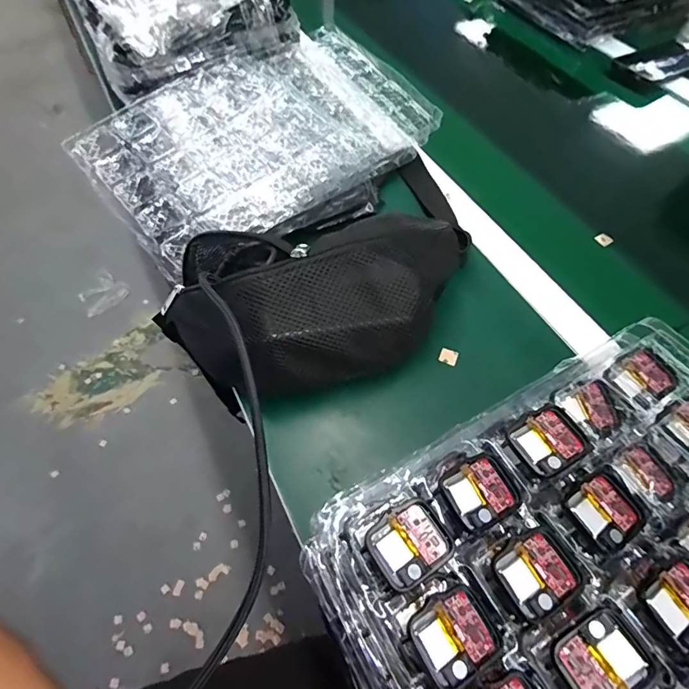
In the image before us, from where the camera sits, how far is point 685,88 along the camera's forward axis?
67.2 cm

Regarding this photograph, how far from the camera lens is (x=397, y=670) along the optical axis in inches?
9.46

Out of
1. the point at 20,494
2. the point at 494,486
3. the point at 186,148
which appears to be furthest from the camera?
the point at 20,494

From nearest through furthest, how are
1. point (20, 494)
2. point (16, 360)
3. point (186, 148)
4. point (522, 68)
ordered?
point (186, 148)
point (522, 68)
point (20, 494)
point (16, 360)

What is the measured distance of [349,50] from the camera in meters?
0.610

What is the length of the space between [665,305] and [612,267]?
6.51 inches

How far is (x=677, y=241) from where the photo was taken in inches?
41.10

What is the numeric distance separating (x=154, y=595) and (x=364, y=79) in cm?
104.5

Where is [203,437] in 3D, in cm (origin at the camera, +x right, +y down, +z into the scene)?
(-35.6, 23.6, 115.1)

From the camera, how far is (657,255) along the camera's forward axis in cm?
108.4

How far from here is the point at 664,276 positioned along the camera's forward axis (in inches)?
41.93

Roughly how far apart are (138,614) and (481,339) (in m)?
0.941

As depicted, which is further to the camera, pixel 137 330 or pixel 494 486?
pixel 137 330

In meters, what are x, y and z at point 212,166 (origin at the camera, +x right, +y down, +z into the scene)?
(-0.148, -0.199, 0.508)

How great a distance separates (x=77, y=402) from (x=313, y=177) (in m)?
0.995

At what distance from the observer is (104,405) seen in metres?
1.184

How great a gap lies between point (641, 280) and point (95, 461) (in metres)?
1.411

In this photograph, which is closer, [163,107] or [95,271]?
[163,107]

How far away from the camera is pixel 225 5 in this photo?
1.964 feet

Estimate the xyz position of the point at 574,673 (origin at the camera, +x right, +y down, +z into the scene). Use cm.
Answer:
(11.4, 16.3, 22.4)

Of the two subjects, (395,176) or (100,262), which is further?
(100,262)

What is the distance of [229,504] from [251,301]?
33.29 inches

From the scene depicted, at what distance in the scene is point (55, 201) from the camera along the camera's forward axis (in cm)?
145.8
